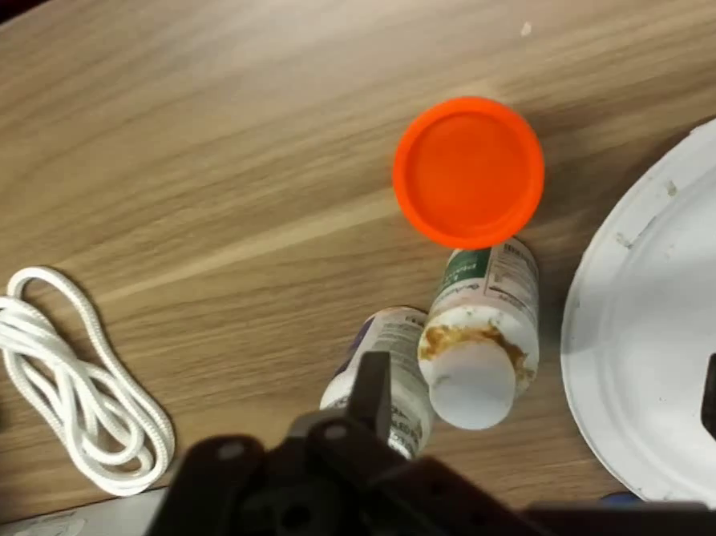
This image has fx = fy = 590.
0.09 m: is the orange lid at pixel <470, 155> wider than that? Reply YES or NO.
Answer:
NO
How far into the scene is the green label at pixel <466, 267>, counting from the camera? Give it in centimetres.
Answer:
22.3 cm
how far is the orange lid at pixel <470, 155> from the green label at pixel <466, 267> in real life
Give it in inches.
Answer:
1.8 in
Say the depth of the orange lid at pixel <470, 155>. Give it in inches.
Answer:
7.7 in
